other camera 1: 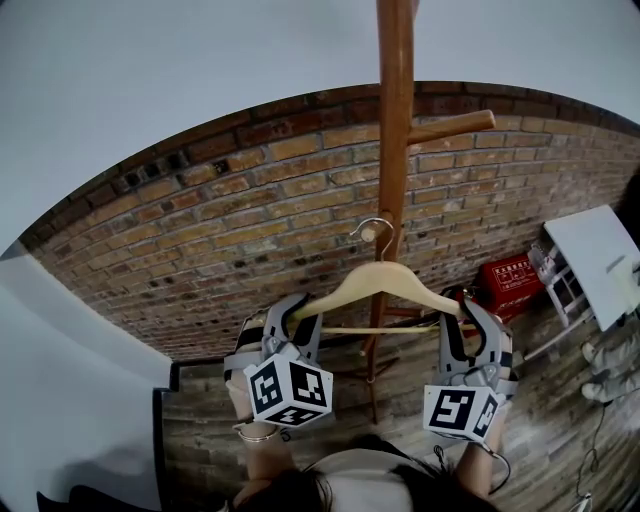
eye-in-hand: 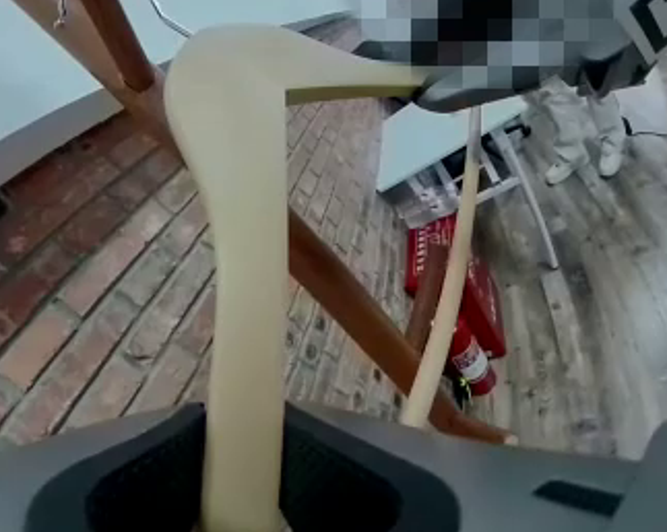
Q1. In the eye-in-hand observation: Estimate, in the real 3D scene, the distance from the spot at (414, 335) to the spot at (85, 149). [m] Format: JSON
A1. {"answer_m": 0.526}

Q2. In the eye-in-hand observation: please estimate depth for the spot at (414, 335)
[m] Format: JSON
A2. {"answer_m": 0.267}

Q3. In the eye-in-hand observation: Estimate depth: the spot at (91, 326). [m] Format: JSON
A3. {"answer_m": 0.316}

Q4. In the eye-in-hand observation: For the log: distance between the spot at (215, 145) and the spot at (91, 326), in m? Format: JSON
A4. {"answer_m": 0.364}

